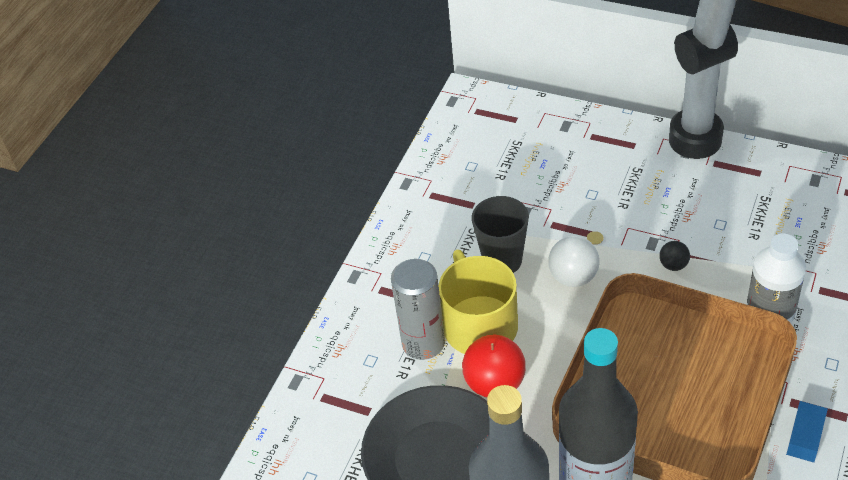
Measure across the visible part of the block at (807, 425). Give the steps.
Real size ~ 6.2 cm
Edges: (800, 458), (813, 404)
Size in the image = sqrt((813 - 800)**2 + (458 - 404)**2) = 56 px
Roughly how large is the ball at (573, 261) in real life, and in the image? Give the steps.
Real size ~ 6.1 cm
Edges: (556, 279), (591, 243)
Size in the image = sqrt((591 - 556)**2 + (279 - 243)**2) = 50 px
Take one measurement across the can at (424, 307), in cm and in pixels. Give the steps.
Real size ~ 5.2 cm
Edges: (396, 313), (440, 305)
Size in the image = sqrt((440 - 396)**2 + (313 - 305)**2) = 45 px
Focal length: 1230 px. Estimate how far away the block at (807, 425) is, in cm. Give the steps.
Depth = focal length * real size / size in the image = 1230 * 6.2 / 56 = 136.2 cm
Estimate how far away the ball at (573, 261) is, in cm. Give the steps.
Depth = focal length * real size / size in the image = 1230 * 6.1 / 50 = 150.1 cm
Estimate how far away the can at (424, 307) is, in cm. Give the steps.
Depth = focal length * real size / size in the image = 1230 * 5.2 / 45 = 142.1 cm
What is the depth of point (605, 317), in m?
1.49
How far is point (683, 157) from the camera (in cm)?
166.2
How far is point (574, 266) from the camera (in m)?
1.49
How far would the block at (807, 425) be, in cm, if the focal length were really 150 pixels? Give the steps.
Depth = focal length * real size / size in the image = 150 * 6.2 / 56 = 16.6 cm
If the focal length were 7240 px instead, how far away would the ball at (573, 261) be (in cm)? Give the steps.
Depth = focal length * real size / size in the image = 7240 * 6.1 / 50 = 883.3 cm
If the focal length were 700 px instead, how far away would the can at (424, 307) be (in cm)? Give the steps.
Depth = focal length * real size / size in the image = 700 * 5.2 / 45 = 80.9 cm
